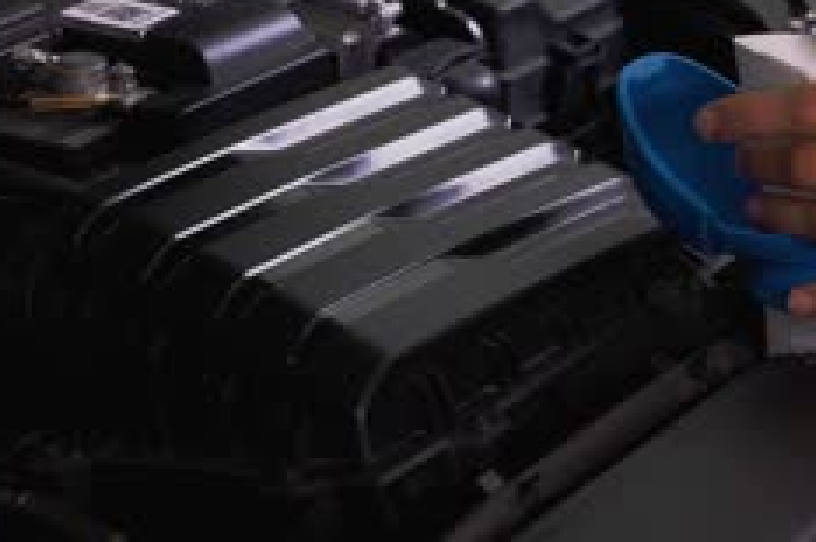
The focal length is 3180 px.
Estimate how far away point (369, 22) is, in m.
1.374
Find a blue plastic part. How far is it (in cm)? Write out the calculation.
Location: (716, 183)
Endpoints: (621, 75), (807, 281)
Span in pixels = sqrt((807 - 621)**2 + (281 - 75)**2) = 278 px
True span ~ 10.8 cm
Depth = focal length * true span / span in pixels = 3180 * 10.8 / 278 = 123.5 cm
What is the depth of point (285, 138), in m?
1.274
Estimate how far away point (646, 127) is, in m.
1.263
